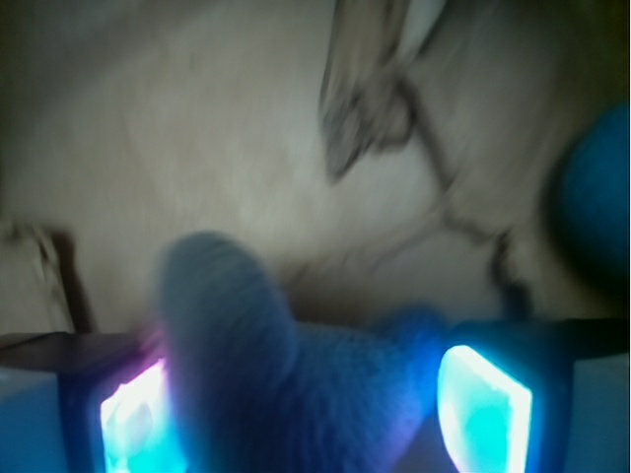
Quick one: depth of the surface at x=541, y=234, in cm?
7.3cm

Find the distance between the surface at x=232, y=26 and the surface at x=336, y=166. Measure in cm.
4.4cm

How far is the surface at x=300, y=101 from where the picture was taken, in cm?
7.8cm

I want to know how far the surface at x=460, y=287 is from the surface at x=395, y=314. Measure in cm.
1.7cm

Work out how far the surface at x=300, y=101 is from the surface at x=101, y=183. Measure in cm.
5.5cm

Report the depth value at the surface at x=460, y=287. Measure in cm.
7.6cm

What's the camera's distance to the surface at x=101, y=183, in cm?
8.1cm

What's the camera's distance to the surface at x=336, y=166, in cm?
7.7cm

